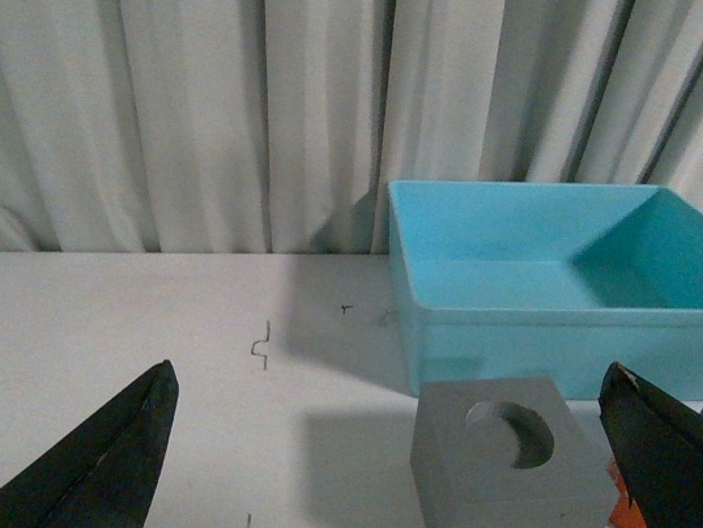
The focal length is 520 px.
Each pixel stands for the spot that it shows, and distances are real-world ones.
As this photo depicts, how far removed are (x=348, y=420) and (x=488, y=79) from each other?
0.35 m

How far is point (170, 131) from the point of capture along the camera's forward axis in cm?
53.5

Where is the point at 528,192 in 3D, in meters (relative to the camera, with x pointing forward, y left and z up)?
(0.589, -0.197, 0.080)

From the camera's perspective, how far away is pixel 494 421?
33.7cm

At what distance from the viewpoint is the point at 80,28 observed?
472 mm

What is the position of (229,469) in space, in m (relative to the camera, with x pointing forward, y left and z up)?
(0.382, 0.090, -0.152)

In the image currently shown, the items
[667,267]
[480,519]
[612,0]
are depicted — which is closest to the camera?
[480,519]

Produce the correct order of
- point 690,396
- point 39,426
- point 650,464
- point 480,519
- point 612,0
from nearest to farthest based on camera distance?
point 650,464
point 480,519
point 39,426
point 690,396
point 612,0

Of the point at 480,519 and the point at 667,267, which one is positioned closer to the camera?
the point at 480,519

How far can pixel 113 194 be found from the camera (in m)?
0.58

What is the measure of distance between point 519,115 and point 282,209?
280mm

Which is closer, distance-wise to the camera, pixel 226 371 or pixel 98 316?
pixel 226 371

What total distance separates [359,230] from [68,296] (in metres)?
0.33

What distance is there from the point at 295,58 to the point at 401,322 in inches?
10.55

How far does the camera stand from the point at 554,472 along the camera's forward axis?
29.2 cm

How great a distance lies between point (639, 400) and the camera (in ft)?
0.30

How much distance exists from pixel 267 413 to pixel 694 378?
0.35 m

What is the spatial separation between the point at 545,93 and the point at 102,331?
514 mm

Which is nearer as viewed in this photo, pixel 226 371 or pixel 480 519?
pixel 480 519

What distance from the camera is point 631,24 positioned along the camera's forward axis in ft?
1.68

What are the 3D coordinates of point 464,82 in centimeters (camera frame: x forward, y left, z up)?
(52.1, -11.2, 18.0)

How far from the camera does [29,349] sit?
0.48m

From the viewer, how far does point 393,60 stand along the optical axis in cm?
50.3
